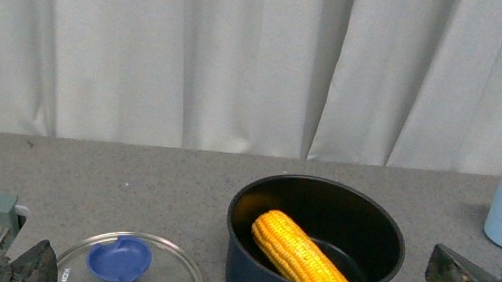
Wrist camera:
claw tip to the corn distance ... 35.0 cm
